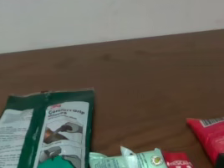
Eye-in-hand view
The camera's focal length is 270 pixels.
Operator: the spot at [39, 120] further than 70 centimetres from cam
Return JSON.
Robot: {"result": false}
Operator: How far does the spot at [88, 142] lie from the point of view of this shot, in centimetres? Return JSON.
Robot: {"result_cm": 32.4}
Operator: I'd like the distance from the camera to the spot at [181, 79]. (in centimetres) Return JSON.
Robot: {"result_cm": 48.1}
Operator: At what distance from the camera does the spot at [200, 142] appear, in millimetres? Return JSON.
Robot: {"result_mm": 353}
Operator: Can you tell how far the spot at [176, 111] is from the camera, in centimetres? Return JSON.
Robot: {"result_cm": 40.7}
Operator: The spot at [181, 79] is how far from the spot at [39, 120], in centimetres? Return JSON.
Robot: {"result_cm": 25.5}
